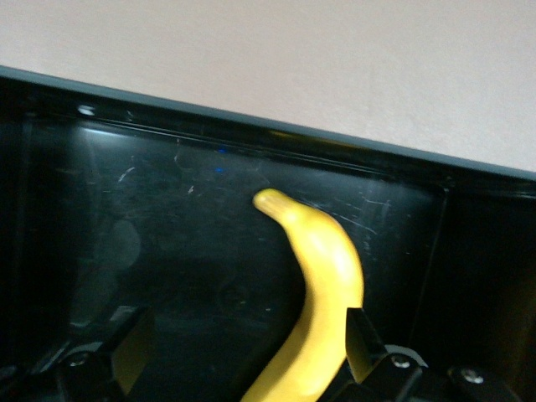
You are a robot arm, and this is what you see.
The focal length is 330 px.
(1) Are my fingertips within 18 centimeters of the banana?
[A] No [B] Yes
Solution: B
